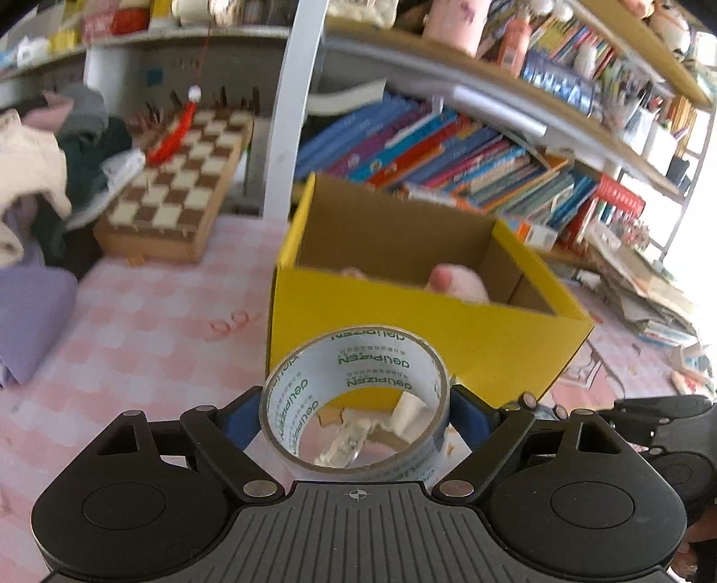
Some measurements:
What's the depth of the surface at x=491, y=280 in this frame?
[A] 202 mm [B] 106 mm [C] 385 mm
[C] 385 mm
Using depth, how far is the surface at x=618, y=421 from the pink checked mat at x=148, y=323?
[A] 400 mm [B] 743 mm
[A] 400 mm
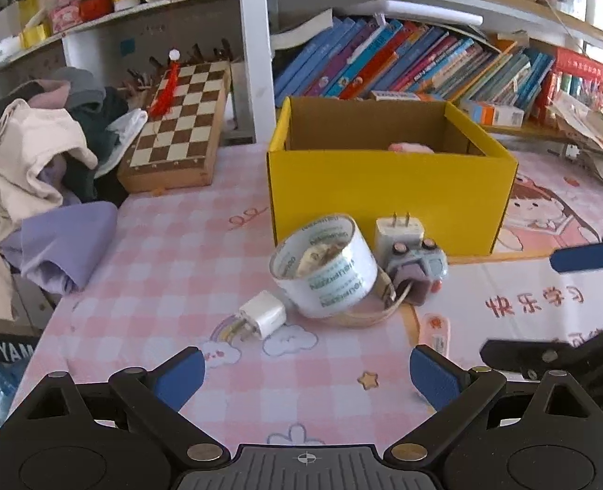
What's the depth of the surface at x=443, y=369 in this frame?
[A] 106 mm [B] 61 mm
[A] 106 mm
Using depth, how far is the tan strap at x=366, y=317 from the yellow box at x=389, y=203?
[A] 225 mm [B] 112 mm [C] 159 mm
[B] 112 mm
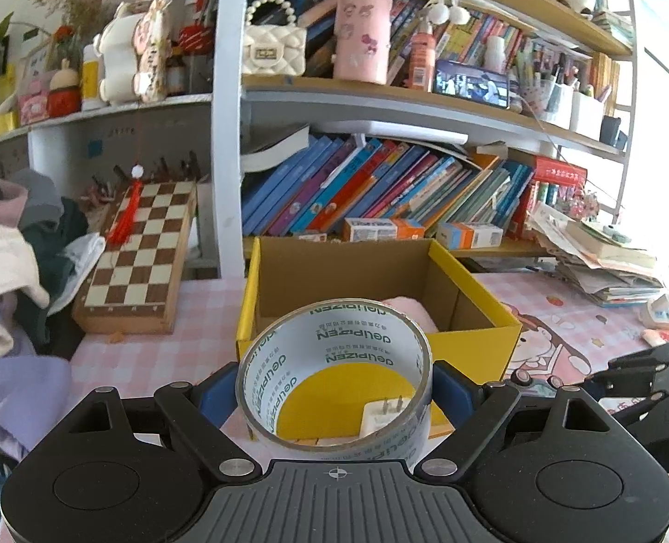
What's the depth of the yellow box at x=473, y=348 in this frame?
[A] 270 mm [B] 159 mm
[A] 270 mm
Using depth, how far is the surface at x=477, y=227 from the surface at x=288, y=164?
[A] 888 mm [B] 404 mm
[B] 404 mm
